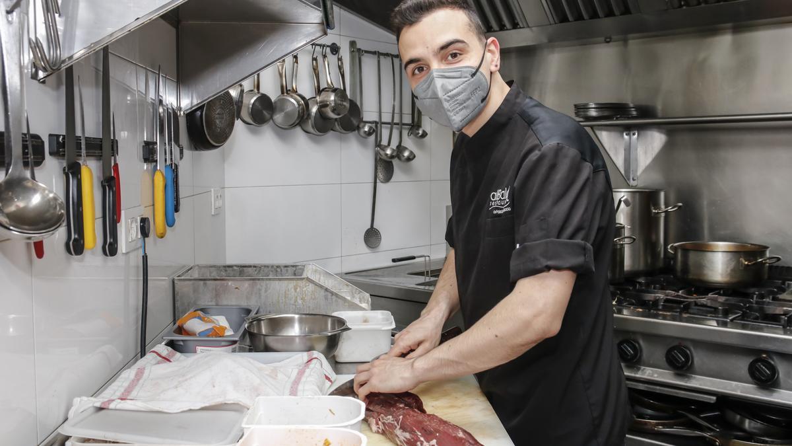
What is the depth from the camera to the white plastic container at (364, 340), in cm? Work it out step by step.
Opposite edges: (332, 314), (391, 314)
Physical span across the view ≈ 14.1 cm
Span in the image = 391 − 332 = 59 px
Focal length ≈ 680 px
Depth = focal length × physical span ÷ span in the image = 680 × 14.1 ÷ 59 = 162.5 cm
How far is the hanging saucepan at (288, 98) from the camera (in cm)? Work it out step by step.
Opposite edges: (295, 53), (288, 129)
Physical span across the view ≈ 30.8 cm
Span in the image = √((295 − 288)² + (129 − 53)²) = 76 px
Depth = focal length × physical span ÷ span in the image = 680 × 30.8 ÷ 76 = 275.6 cm
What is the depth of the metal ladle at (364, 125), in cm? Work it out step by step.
Opposite edges: (375, 51), (375, 145)
Physical span across the view ≈ 42.0 cm
Span in the image = 145 − 51 = 94 px
Depth = focal length × physical span ÷ span in the image = 680 × 42.0 ÷ 94 = 303.8 cm
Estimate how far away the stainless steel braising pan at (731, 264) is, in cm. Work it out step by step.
Opposite edges: (671, 256), (781, 259)
Physical span across the view ≈ 34.6 cm
Span in the image = √((781 − 671)² + (259 − 256)²) = 110 px
Depth = focal length × physical span ÷ span in the image = 680 × 34.6 ÷ 110 = 213.9 cm
